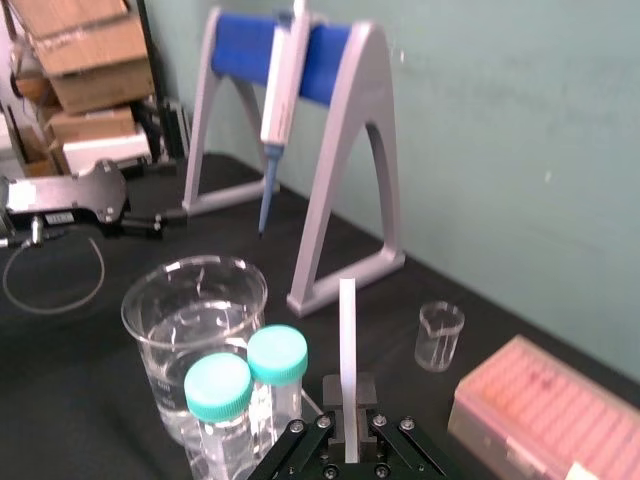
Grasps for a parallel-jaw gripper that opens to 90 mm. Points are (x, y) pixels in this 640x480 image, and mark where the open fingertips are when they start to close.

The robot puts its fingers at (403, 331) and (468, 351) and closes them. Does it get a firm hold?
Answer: Yes

